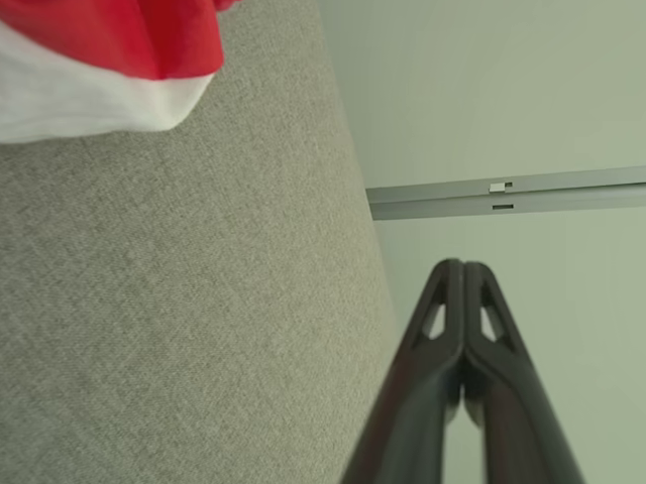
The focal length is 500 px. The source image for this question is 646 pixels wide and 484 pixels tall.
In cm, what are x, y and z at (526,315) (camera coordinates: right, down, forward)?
(34.2, 12.5, 78.9)

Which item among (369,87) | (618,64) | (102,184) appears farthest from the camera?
(369,87)

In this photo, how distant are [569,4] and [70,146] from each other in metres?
0.543

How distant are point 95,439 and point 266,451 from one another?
100mm

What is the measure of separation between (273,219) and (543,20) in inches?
17.81

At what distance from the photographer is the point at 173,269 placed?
0.196 meters

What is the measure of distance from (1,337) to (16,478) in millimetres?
38

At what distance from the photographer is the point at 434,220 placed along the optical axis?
0.738m

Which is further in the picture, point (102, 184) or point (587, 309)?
point (587, 309)

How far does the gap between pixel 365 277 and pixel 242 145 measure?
0.190 meters

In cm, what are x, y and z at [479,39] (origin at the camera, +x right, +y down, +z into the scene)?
(18.5, -24.4, 57.0)

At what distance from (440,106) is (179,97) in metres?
0.538

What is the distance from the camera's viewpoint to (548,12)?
1.714 ft

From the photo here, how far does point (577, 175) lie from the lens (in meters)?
0.618

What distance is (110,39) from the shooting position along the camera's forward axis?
0.403 ft

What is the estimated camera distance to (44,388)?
15.3 centimetres

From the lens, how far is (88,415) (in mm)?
164

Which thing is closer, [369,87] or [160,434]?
[160,434]

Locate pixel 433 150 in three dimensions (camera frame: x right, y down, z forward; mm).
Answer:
(152, -128, 677)

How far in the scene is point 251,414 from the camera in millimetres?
237

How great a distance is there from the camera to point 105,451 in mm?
169

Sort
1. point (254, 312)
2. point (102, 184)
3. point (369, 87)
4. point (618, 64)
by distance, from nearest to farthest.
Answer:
point (102, 184)
point (254, 312)
point (618, 64)
point (369, 87)

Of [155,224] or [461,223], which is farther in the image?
[461,223]
